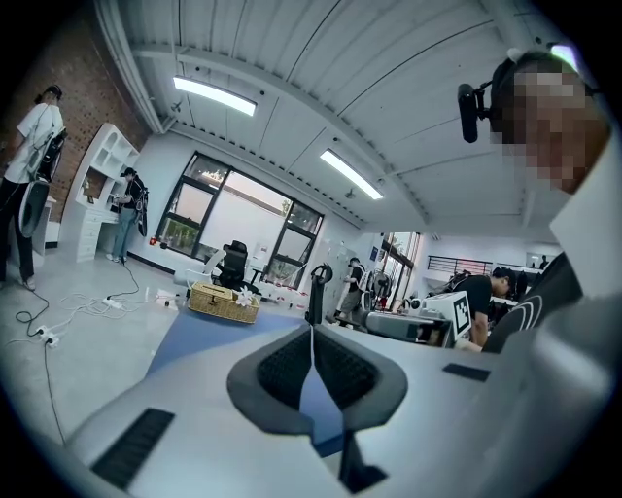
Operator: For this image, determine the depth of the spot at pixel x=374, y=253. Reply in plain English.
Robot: Approximately 4.50m.
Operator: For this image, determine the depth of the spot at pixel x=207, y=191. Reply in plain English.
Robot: Approximately 2.69m.
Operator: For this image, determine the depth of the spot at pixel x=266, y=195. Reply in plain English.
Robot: Approximately 3.29m.
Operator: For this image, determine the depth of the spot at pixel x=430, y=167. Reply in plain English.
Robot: Approximately 1.53m.
